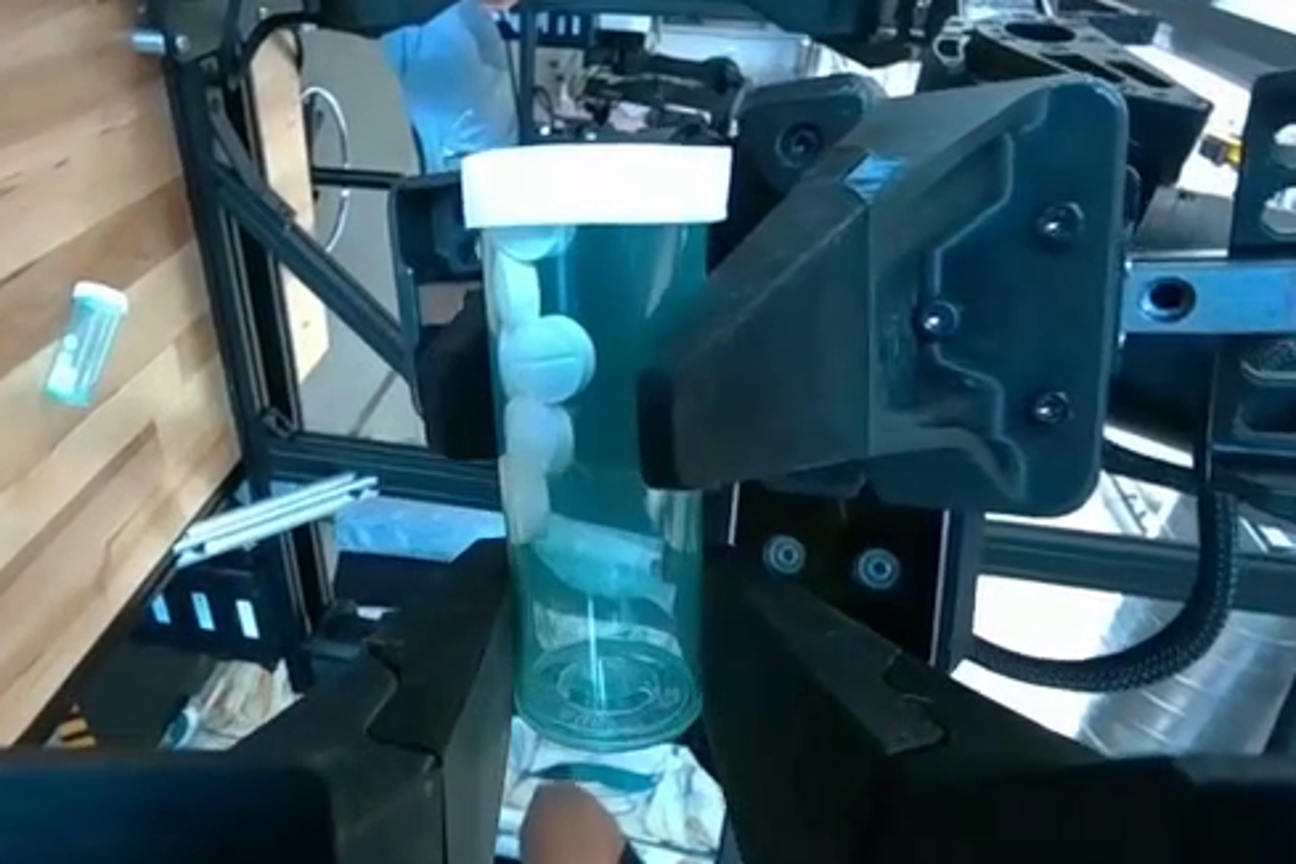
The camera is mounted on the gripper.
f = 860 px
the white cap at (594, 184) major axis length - 1 inch
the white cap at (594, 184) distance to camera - 3 inches
